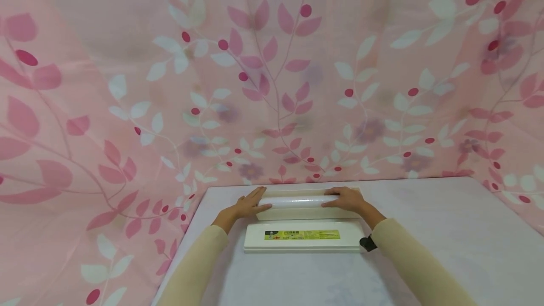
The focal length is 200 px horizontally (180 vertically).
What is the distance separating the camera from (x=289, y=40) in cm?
46.0

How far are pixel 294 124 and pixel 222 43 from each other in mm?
299

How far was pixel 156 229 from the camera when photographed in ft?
1.764

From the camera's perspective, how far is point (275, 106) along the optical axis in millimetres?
572

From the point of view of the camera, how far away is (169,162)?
598 millimetres

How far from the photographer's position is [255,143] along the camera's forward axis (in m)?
0.676

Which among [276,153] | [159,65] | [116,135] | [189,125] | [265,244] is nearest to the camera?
[116,135]

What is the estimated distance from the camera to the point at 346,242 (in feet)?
1.762

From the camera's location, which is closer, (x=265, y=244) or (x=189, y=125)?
(x=265, y=244)

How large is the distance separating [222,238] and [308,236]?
0.774ft

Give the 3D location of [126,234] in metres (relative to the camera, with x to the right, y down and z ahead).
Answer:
(-0.332, 0.204, 0.449)

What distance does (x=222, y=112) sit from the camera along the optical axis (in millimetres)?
605

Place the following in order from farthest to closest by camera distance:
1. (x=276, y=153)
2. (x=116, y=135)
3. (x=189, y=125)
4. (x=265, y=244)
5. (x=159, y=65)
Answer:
(x=276, y=153) → (x=189, y=125) → (x=265, y=244) → (x=159, y=65) → (x=116, y=135)

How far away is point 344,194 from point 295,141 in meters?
0.234

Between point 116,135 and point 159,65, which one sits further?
point 159,65

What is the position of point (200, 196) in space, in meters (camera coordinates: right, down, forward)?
(-0.284, 0.186, 0.769)

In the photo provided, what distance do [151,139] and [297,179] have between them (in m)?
0.510

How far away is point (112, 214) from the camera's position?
42.8cm

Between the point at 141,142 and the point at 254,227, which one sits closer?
the point at 141,142

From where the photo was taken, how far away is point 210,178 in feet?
2.639

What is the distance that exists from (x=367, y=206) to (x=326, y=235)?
0.143 m

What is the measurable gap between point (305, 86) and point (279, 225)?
1.470ft

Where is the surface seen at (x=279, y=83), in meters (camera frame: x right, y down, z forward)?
(0.015, -0.204, 0.524)
